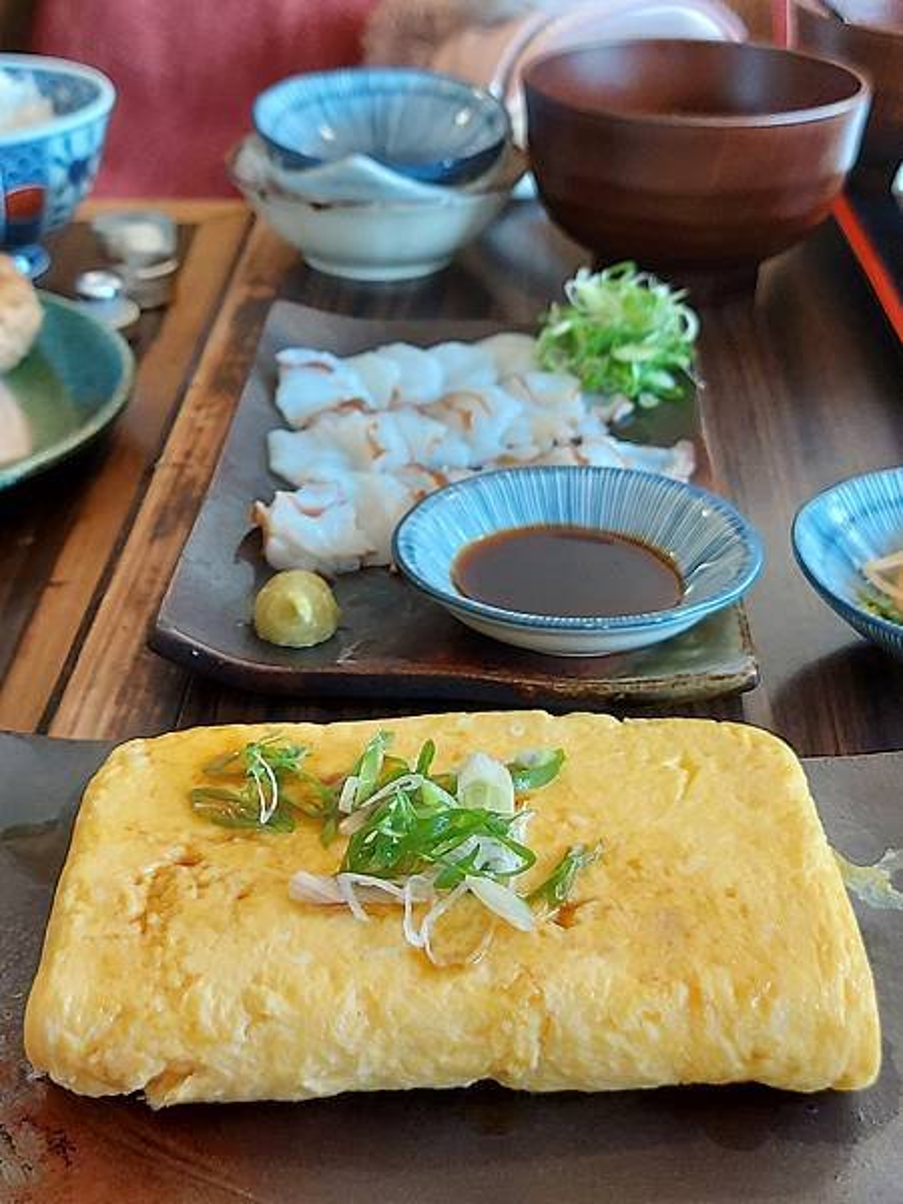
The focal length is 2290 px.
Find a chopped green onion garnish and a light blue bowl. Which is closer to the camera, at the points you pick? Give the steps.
Chopped green onion garnish: at (623, 336), depth ≈ 76.7 cm
Light blue bowl: at (594, 508), depth ≈ 67.0 cm
Comparison: 67.0 < 76.7
Answer: light blue bowl
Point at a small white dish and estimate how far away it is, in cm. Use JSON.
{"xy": [372, 223], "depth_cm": 84.1}
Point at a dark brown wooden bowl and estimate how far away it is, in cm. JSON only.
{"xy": [693, 149], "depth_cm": 78.9}
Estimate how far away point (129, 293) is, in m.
0.846
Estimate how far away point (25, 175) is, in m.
0.802
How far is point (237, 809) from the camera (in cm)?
52.6
